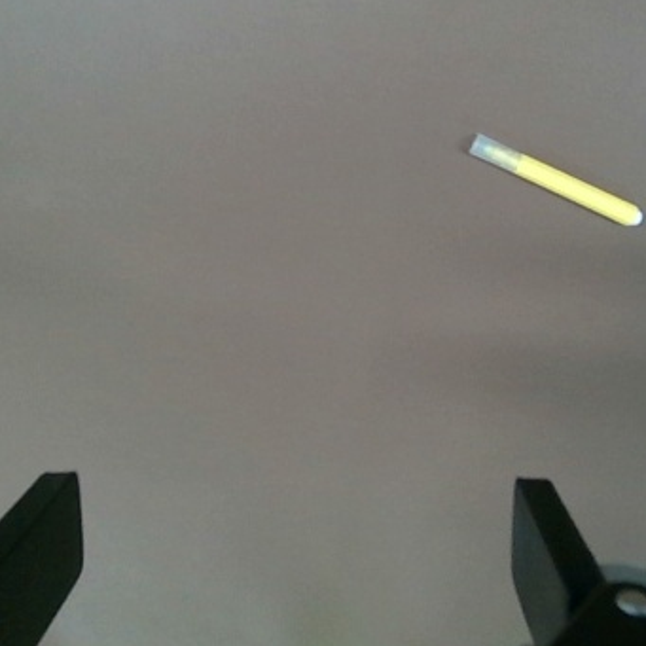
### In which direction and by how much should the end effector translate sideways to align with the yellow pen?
16.2 cm right

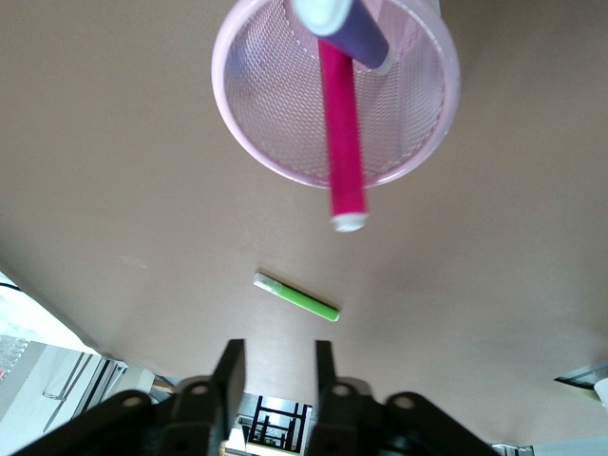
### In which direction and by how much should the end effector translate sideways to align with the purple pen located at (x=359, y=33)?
2.6 cm right

